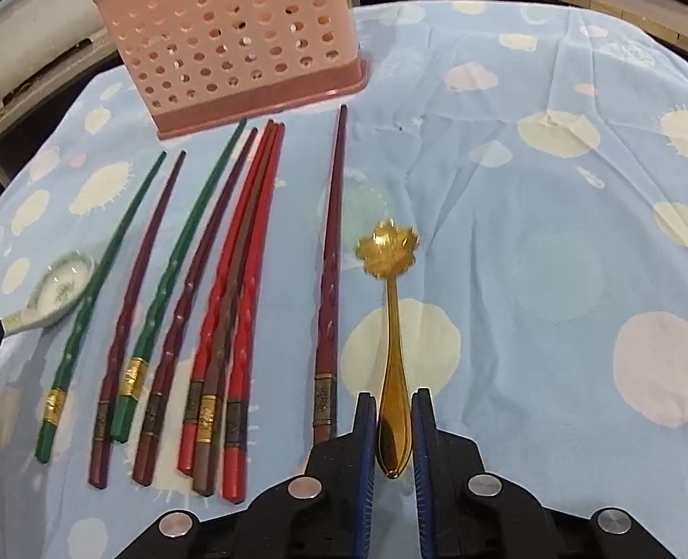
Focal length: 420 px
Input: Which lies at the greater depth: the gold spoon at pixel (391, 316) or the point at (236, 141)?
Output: The point at (236, 141).
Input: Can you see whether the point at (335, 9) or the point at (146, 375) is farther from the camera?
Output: The point at (335, 9).
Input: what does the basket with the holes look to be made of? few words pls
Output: pink plastic, by the look of it
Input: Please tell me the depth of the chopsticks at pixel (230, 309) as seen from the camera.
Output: 18.6 cm.
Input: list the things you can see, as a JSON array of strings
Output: ["chopsticks", "gold spoon with a flower-shaped bowl", "white spoon with a leafy pattern", "pink perforated basket", "light blue tablecloth with spots", "black gripper jaws"]
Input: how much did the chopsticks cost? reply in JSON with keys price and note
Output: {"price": null, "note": "can't tell the price from a photo"}
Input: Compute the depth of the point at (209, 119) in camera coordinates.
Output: 31.0 cm.
